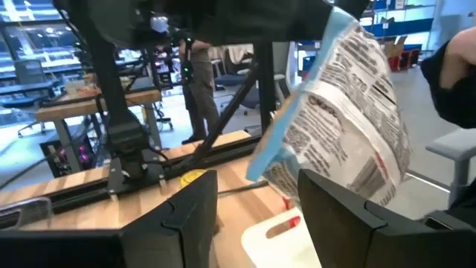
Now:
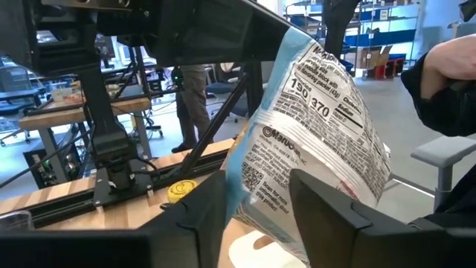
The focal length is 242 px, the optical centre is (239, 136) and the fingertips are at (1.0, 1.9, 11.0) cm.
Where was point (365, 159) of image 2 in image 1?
[396, 135]
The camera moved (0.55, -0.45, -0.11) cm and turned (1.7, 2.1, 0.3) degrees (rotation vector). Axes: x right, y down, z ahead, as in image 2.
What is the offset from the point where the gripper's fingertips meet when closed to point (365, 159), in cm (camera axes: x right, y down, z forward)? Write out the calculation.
In image 1: (396, 135)
Lens distortion: too large to triangulate
Depth by eye ~ 13.6 cm
Right of the camera = (x - centre x) * depth / focal length = (365 - 239) * 13.6 / 242 = 7.1 cm
Down from the camera = (y - centre y) * depth / focal length = (159 - 136) * 13.6 / 242 = 1.3 cm
From the fingertips = (right, down, depth) - fingertips = (7.1, 1.3, 13.6) - (1.0, 1.9, 11.0) = (6.1, -0.6, 2.6) cm
Between the fingers? no
